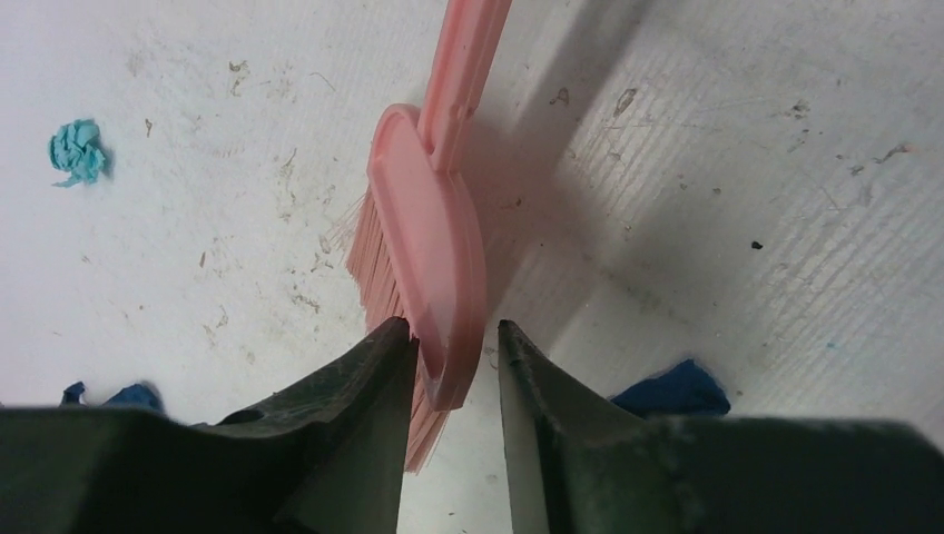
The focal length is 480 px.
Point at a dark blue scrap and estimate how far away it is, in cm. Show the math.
Pixel: (682, 392)
Edges: (625, 390), (719, 387)
Span in the image = √((719 − 625)² + (390 − 387)²) = 94 px
Actual span ≈ 3.5 cm
Distance = focal length × actual span / span in the image = 480 × 3.5 / 94 = 17.9 cm
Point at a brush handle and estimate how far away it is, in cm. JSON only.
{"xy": [473, 22], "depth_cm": 12.0}
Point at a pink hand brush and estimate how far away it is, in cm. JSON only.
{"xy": [418, 256], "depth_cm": 15.6}
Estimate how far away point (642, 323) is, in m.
0.19
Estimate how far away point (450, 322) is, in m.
0.13
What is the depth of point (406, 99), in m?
0.22
